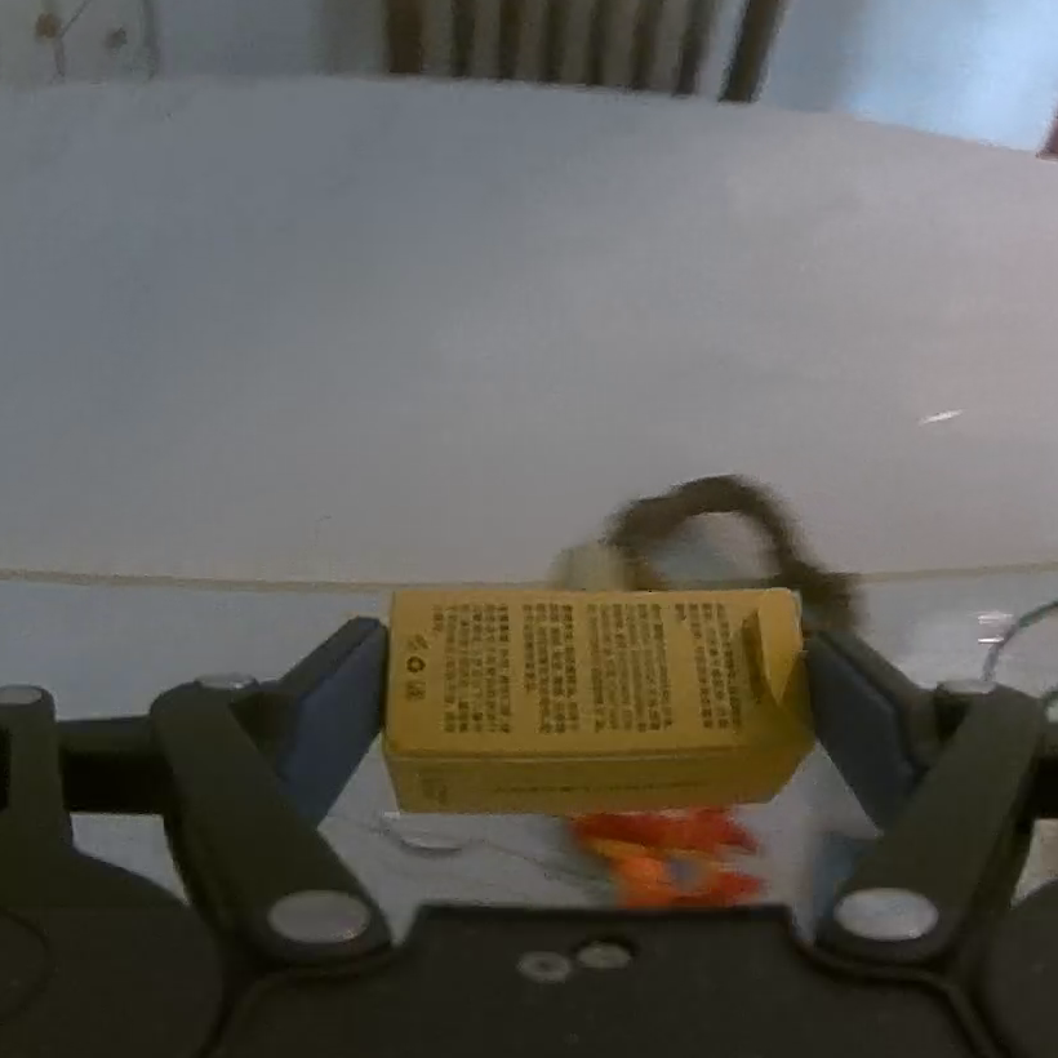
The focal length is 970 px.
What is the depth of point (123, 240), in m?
0.37
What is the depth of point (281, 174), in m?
0.41
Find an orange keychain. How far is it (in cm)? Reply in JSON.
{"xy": [667, 853], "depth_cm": 22.4}
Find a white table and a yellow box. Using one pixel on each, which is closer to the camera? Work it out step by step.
White table: at (499, 311), depth ~ 36.9 cm
Yellow box: at (590, 698), depth ~ 14.5 cm
Compare the depths: 14.5 < 36.9
Closer to the camera: yellow box
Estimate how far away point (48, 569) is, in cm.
26.1
